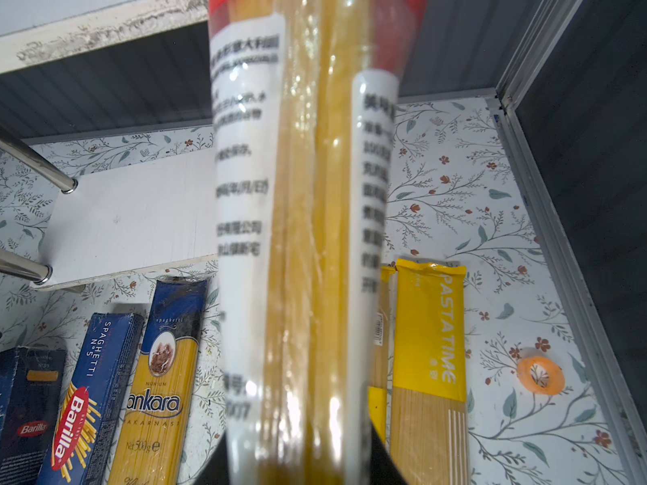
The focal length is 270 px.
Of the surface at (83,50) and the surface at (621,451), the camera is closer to the surface at (83,50).
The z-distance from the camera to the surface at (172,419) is 34 centimetres.
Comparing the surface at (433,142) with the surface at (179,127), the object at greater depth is the surface at (179,127).
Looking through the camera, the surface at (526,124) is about 54 centimetres away.
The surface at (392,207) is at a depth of 46 centimetres.
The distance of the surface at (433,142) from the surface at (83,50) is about 50 centimetres.
